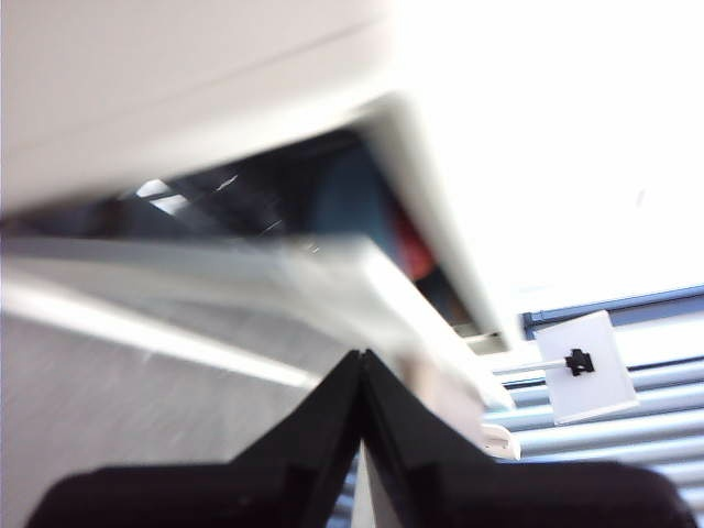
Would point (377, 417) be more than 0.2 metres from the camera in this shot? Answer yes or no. No.
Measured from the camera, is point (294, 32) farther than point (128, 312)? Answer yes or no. No.
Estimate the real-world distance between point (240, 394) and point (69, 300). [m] 0.201
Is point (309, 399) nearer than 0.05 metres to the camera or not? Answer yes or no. No.
